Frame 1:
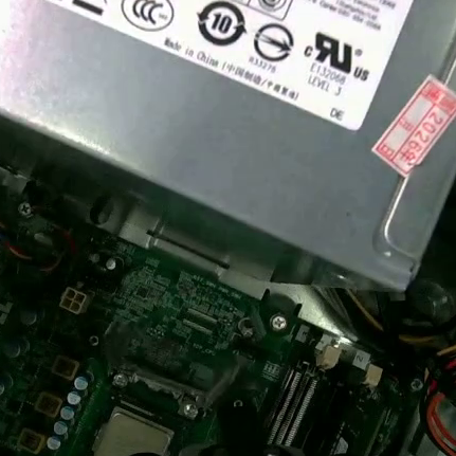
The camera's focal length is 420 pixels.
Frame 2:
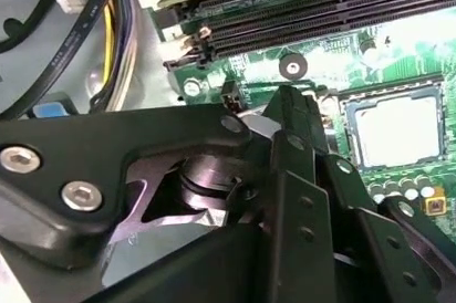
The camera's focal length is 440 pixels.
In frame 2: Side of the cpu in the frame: right.
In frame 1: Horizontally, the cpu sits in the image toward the left.
